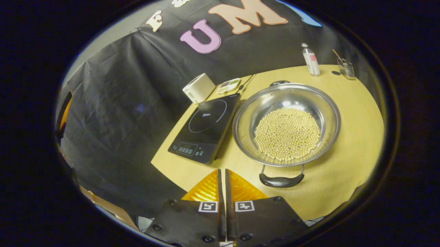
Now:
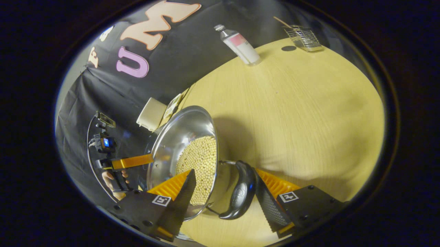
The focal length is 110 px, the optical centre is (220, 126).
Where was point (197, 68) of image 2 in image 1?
[265, 63]
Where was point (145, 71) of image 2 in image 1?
[211, 49]
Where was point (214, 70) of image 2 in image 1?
[278, 69]
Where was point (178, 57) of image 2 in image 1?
[254, 48]
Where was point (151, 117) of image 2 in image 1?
[201, 89]
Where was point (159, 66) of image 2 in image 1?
[229, 50]
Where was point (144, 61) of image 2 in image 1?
[218, 40]
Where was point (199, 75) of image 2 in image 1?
[263, 69]
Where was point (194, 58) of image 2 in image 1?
[267, 54]
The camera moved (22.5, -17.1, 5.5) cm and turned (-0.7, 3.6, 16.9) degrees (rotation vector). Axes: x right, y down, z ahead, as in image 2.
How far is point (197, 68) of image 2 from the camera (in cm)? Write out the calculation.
Same point in image 1: (265, 63)
Lens distortion: too large to triangulate
Depth ≈ 50.0 cm
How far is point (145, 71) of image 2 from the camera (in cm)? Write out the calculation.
Same point in image 1: (211, 49)
Lens distortion: too large to triangulate
Depth ≈ 50.7 cm
